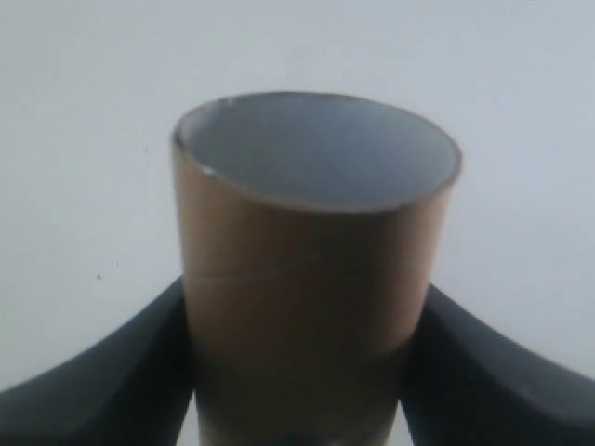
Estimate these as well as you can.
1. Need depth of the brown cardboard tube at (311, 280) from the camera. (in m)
approximately 0.082 m
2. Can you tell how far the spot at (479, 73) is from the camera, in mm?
approximately 429 mm
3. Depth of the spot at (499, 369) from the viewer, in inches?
approximately 3.0 in
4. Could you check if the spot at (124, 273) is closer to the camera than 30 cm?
no
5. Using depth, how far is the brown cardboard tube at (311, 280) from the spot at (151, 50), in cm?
approximately 44.4 cm
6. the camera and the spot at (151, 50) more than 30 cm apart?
yes
